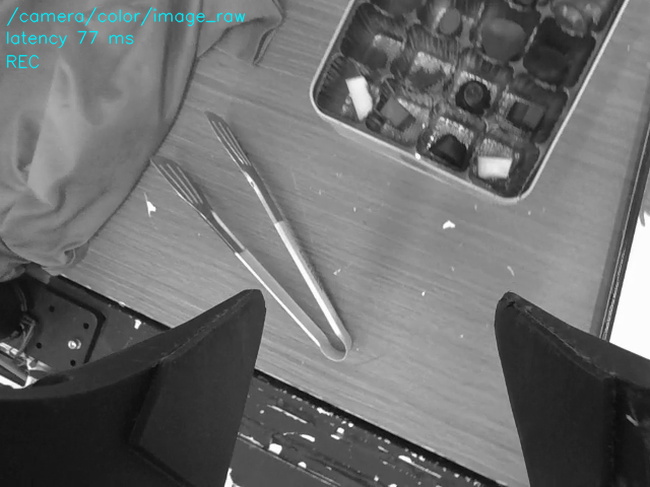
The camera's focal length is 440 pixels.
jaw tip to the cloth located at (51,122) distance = 36.5 cm
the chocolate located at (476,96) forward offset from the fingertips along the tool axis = 23.1 cm
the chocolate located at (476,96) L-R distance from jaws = 7.6 cm to the right
